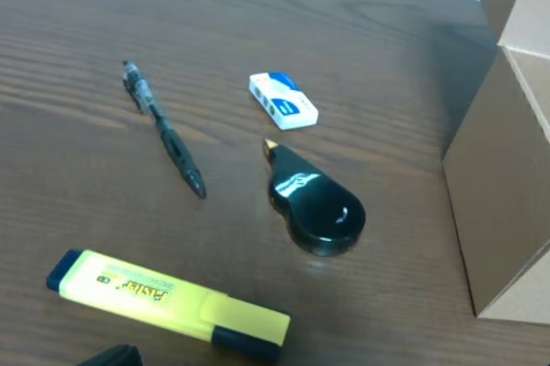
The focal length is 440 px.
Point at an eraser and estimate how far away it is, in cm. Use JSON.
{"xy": [291, 109], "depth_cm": 31.5}
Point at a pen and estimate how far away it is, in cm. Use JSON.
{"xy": [136, 84], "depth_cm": 30.7}
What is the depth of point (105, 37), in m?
0.346
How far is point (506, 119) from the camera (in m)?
0.247
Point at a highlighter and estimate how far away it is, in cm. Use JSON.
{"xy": [93, 279], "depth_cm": 20.7}
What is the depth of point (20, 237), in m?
0.226
